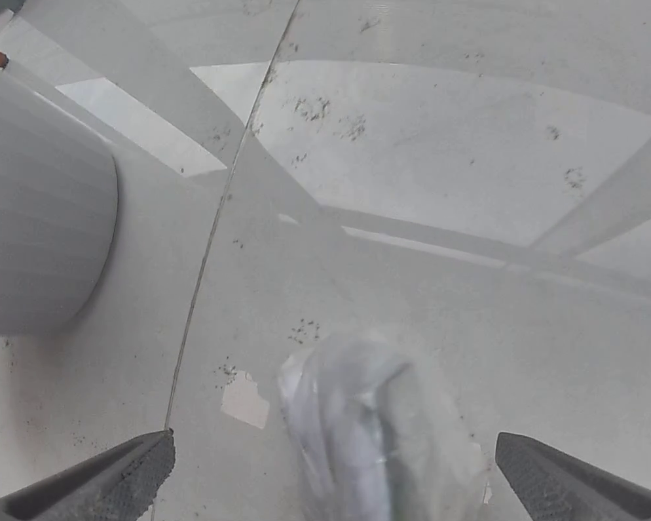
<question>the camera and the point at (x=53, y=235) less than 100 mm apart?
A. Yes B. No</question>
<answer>B</answer>
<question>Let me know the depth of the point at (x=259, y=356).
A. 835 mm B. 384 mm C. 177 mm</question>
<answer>C</answer>
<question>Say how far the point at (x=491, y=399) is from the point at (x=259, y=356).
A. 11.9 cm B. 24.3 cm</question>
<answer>A</answer>
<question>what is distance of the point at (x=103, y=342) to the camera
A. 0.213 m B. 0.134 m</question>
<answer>A</answer>
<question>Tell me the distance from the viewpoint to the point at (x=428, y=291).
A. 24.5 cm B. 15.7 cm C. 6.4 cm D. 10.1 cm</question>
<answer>B</answer>
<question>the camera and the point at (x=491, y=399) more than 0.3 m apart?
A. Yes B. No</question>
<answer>B</answer>
